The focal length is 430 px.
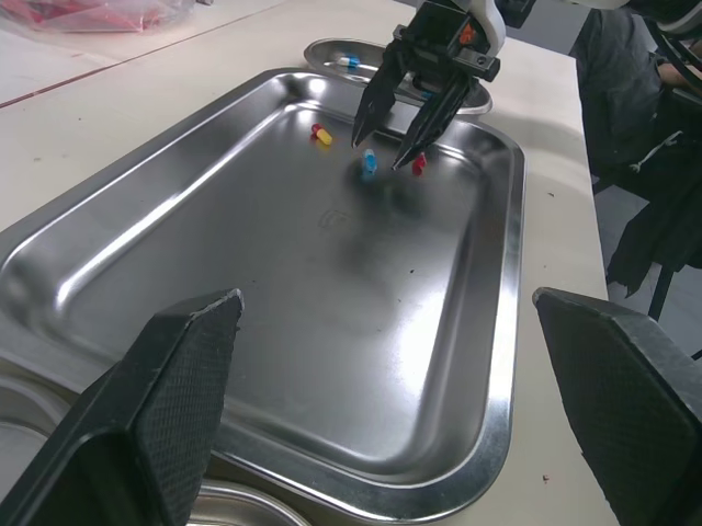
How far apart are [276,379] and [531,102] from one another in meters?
0.436

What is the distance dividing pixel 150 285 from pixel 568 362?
0.169 m

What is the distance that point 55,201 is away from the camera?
0.185 meters

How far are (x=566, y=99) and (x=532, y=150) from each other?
0.600 feet

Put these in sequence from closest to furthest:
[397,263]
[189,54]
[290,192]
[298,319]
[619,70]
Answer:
[298,319], [397,263], [290,192], [189,54], [619,70]

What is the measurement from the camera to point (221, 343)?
0.086 m

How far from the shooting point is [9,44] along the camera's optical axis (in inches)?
13.00

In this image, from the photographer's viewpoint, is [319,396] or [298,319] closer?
[319,396]

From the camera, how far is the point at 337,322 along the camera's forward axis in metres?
0.197

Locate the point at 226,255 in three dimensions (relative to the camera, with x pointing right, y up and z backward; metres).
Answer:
(-0.063, 0.004, -0.213)

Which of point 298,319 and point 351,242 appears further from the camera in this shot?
point 351,242

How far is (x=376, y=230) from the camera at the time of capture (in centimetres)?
25.2

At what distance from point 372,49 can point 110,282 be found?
36.8 centimetres

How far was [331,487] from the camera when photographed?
0.408ft

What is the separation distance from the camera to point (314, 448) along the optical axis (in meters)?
0.150

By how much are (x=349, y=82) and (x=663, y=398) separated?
0.340 m

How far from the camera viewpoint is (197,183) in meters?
0.250

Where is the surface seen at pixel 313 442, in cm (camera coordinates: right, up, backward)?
(-1.4, -6.3, -15.2)

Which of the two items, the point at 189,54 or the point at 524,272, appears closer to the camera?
the point at 524,272

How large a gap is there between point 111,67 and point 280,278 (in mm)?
262

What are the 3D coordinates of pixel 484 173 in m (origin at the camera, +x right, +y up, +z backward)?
(0.096, 0.067, -0.316)

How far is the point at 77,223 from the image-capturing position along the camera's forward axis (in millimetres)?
188

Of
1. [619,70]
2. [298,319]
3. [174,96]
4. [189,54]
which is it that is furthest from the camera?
[619,70]
